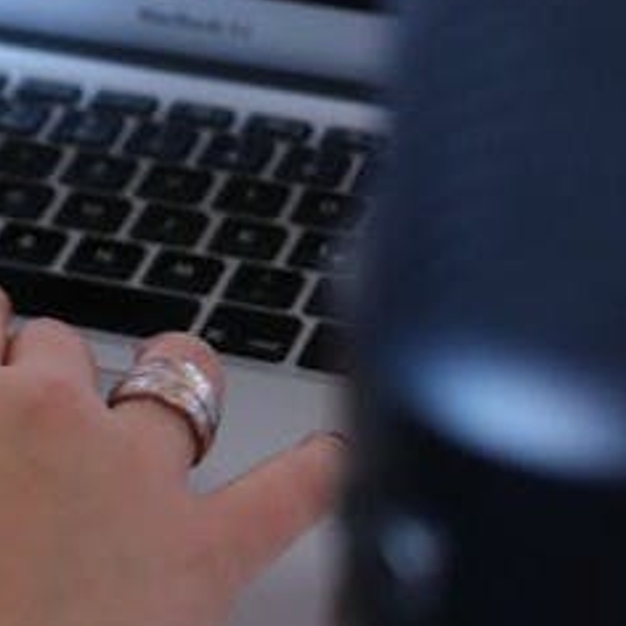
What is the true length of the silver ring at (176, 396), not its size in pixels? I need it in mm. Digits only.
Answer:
21
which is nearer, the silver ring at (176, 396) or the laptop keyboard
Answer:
silver ring
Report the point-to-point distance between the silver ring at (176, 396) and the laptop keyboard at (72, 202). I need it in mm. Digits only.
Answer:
138
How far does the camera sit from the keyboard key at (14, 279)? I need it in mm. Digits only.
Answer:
912
